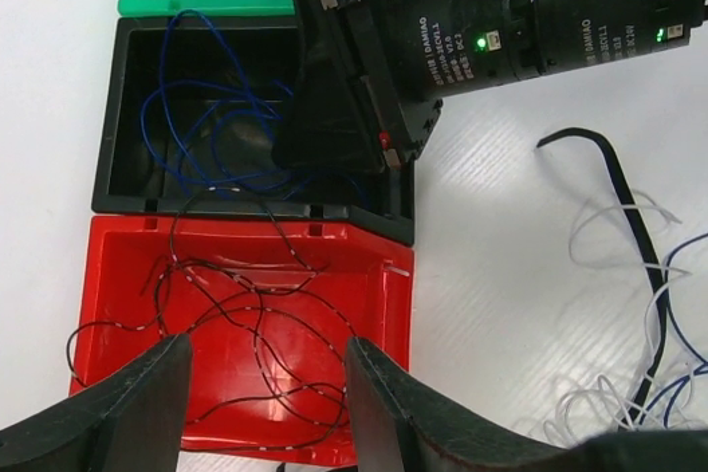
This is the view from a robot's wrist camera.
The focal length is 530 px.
In this picture, the adjoining black bin at (132,185) is left of the gripper or right?
Answer: left
How far ahead of your fingertips is the adjoining black bin at (132,185), counting only the way the gripper faces in cm? A rough figure will do.
Answer: ~16 centimeters
